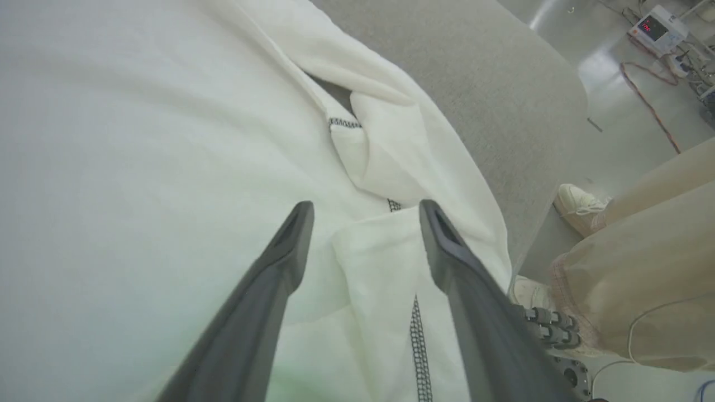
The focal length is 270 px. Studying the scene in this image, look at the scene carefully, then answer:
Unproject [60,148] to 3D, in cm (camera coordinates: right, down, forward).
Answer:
(-16.0, -2.4, 14.1)

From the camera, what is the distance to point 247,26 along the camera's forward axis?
0.637 feet

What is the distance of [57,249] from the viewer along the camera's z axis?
12.2 centimetres

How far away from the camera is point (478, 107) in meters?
0.25

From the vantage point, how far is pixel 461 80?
26.3cm

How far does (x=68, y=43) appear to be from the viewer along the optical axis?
0.541 feet

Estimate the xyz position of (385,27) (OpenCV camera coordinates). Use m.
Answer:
(0.029, -0.161, 0.265)

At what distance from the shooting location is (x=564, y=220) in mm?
735

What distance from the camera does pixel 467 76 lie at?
10.57 inches

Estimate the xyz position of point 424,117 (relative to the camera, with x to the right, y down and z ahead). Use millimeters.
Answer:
(52, -58, 211)

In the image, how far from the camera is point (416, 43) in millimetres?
268

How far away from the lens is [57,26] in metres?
0.17
